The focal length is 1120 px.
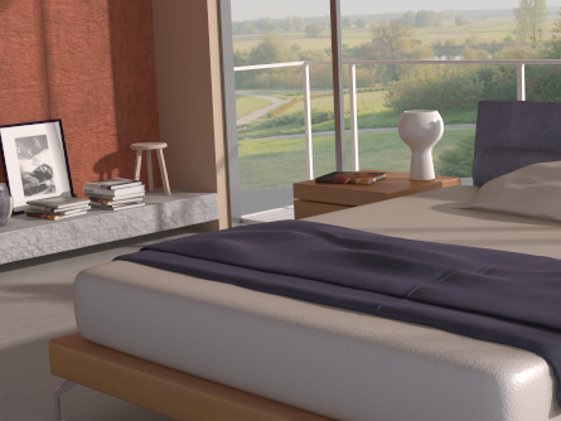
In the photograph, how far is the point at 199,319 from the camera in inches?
133

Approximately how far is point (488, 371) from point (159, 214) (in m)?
4.56

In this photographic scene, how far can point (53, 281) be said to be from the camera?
6.22 m

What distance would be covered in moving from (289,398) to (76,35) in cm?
455

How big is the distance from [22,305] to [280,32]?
18.8 meters

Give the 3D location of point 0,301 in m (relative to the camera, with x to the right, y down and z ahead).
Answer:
(-1.46, 0.48, 5.82)

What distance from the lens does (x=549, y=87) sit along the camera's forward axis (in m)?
24.7

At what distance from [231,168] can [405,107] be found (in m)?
17.5

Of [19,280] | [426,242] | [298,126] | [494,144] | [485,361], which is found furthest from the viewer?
[298,126]

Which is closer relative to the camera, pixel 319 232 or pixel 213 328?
pixel 213 328

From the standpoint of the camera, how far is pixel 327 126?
24.4m

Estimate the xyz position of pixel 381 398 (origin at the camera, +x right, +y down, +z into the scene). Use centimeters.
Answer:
(26, 48, 288)

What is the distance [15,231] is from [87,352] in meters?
2.69

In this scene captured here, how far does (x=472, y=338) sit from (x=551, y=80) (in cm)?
2267

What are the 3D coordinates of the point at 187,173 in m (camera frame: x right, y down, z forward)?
(-0.63, -0.25, 7.56)

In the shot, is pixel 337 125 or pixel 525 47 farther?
pixel 525 47

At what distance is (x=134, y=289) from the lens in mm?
3634

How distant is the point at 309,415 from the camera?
10.2 feet

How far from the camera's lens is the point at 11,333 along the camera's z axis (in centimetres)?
521

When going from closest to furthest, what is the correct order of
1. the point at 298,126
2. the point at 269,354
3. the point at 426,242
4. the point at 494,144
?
the point at 269,354
the point at 426,242
the point at 494,144
the point at 298,126

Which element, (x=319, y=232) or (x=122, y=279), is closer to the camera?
(x=122, y=279)

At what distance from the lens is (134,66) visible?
751 cm

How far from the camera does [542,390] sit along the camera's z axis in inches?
107
